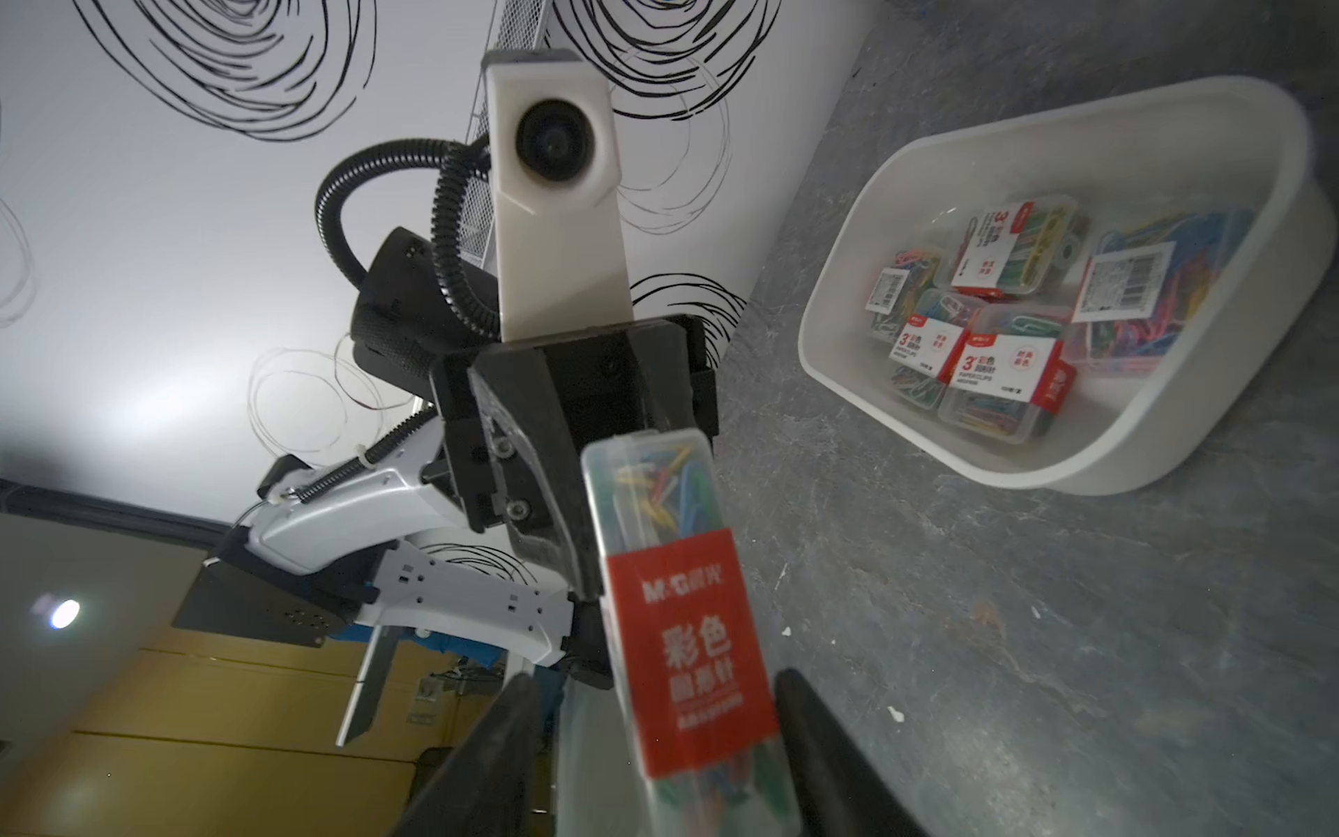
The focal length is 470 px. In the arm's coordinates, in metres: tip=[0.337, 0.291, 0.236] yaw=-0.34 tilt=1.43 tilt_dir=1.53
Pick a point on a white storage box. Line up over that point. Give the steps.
White storage box: pixel (1086, 464)
Spot straight below the gripper: (1250, 786)
Error right in the image: about 0.038 m, after correcting for the viewing angle (in raw pixels, the point is left of the landing spot)
Error up in the image: about 0.082 m
Image right, in the arm's axes = (cos(yaw), sin(yaw)) = (cos(-0.34), sin(-0.34)) = (0.943, -0.333)
Image up, in the arm's axes = (-sin(yaw), cos(yaw)) = (0.333, 0.943)
Move = error right * image right + error up * image up = 0.038 * (0.943, -0.333) + 0.082 * (0.333, 0.943) = (0.063, 0.065) m
Goal = tip + move = (0.337, 0.291) + (0.063, 0.065) = (0.400, 0.356) m
Distance to move = sqrt(0.063^2 + 0.065^2) = 0.091 m
Lined up before moving (within 0.02 m)? 0.091 >= 0.02, so no
